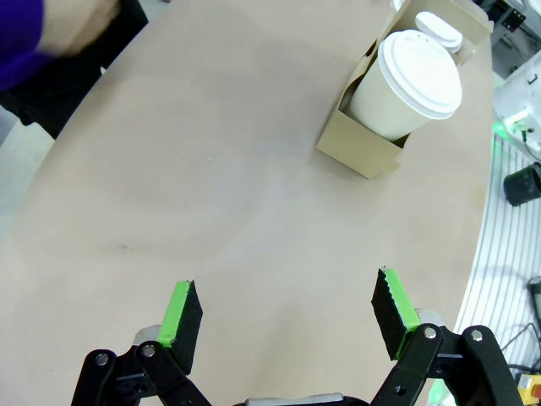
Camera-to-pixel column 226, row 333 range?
31.8 centimetres
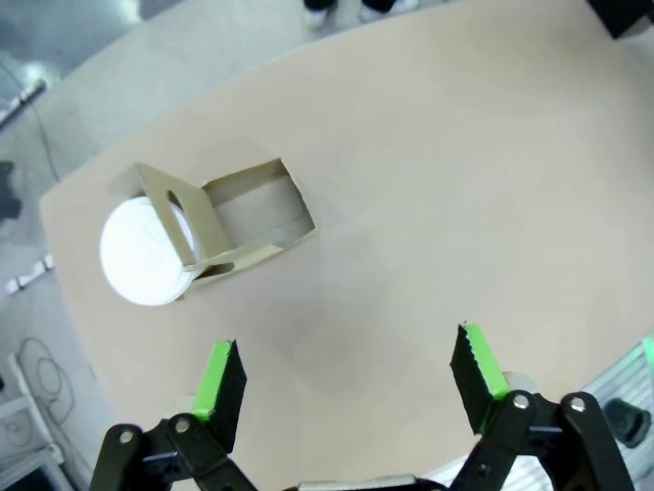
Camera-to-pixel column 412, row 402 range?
44.3 centimetres
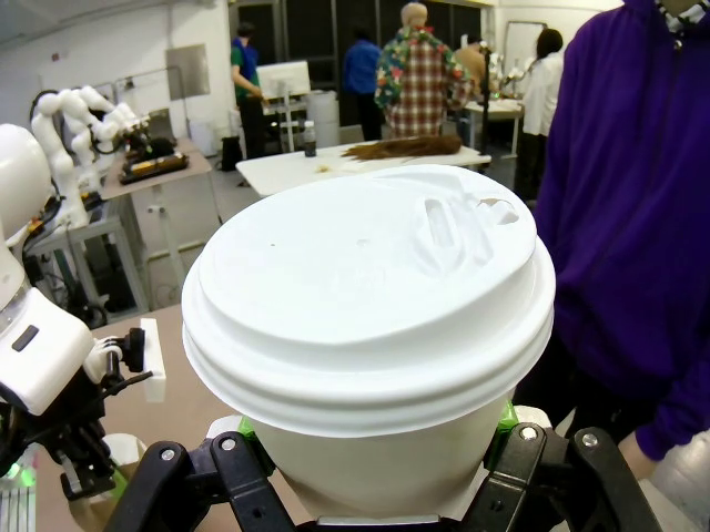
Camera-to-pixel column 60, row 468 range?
50.5 centimetres
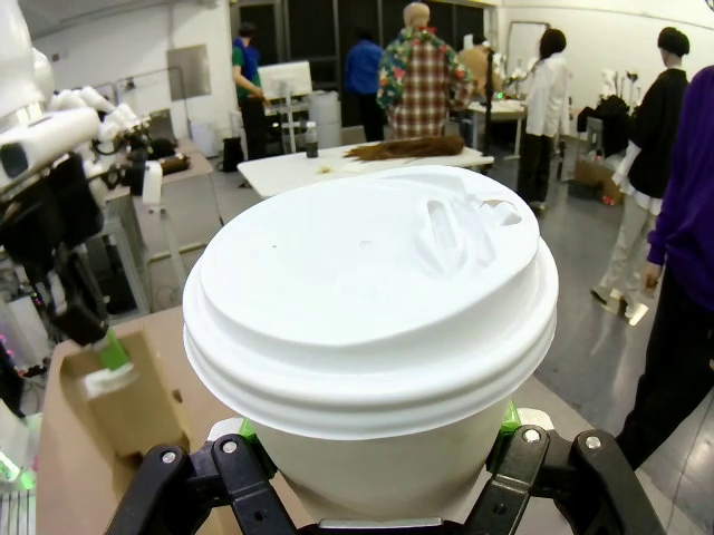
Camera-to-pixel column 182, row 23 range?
479.1 centimetres
